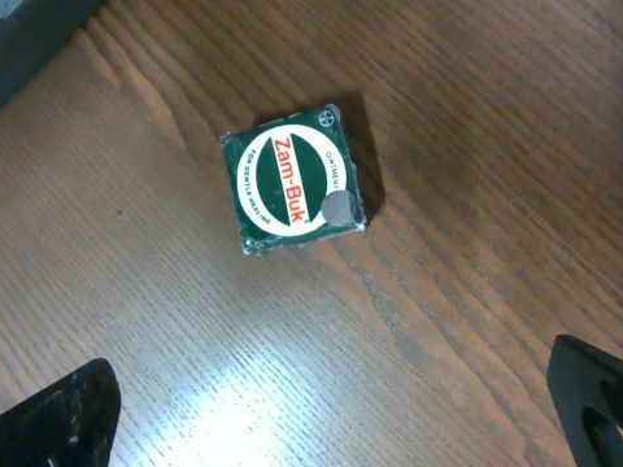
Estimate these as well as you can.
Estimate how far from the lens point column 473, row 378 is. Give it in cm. Point column 473, row 378 sits about 21.1 centimetres away.
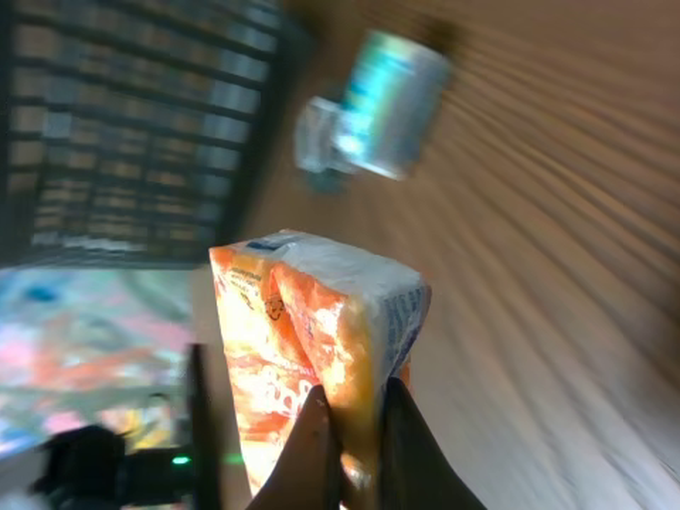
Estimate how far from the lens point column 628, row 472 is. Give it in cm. Point column 628, row 472 sits about 13.8 centimetres away.
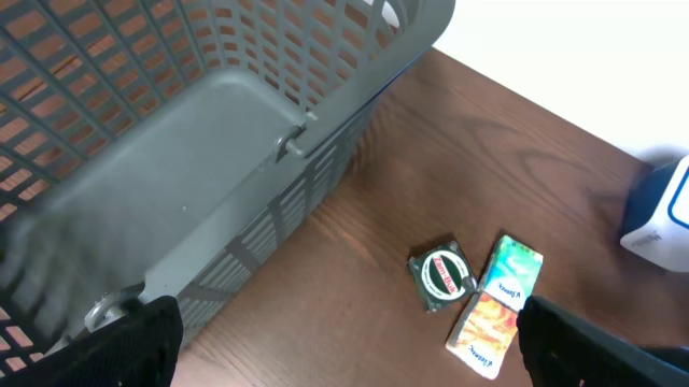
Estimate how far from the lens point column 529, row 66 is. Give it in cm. Point column 529, row 66 sits about 49.8 centimetres away.
